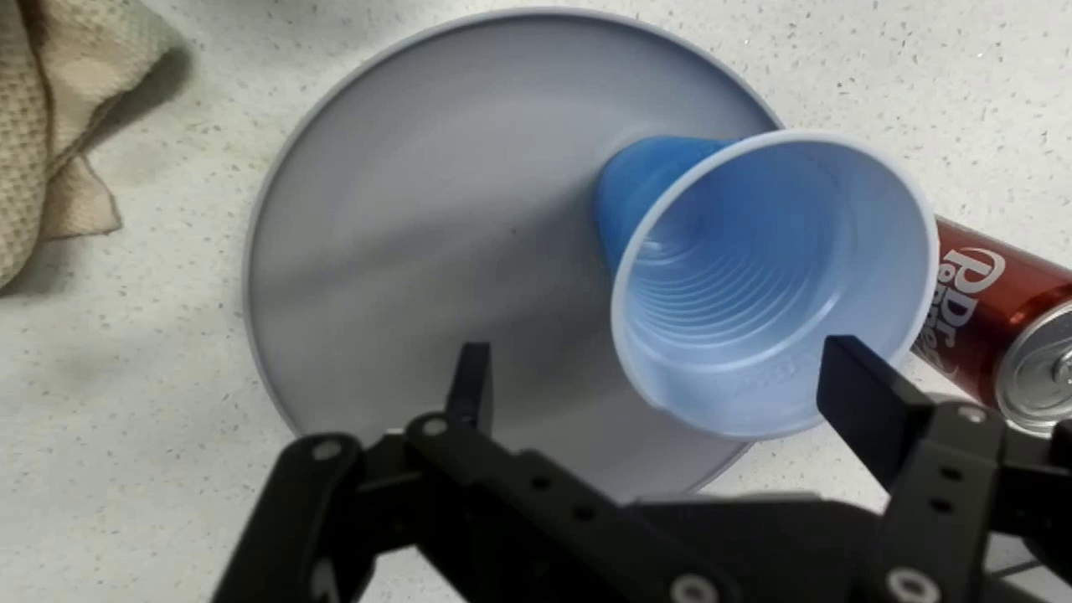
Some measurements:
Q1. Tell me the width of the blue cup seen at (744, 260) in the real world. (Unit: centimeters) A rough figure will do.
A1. 9 centimeters

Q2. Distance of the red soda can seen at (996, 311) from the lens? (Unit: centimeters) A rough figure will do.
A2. 22 centimeters

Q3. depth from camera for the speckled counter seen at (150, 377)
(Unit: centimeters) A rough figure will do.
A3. 29 centimeters

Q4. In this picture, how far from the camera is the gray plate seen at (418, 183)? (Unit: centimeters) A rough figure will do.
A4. 26 centimeters

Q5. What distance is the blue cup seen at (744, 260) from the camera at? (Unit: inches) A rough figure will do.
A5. 10 inches

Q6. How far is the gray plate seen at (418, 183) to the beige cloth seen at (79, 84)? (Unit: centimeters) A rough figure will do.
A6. 12 centimeters

